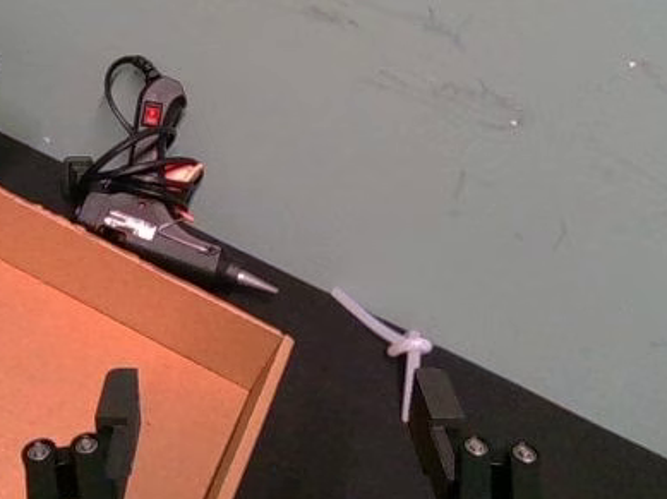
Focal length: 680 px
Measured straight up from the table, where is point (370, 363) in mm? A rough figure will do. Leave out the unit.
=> 0
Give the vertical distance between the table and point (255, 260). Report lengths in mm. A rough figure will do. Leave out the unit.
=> 0
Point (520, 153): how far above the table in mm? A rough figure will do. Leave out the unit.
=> 136
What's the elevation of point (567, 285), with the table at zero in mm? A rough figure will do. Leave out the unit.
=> 76
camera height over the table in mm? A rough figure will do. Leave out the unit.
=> 240
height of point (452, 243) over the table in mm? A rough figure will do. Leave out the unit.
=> 69
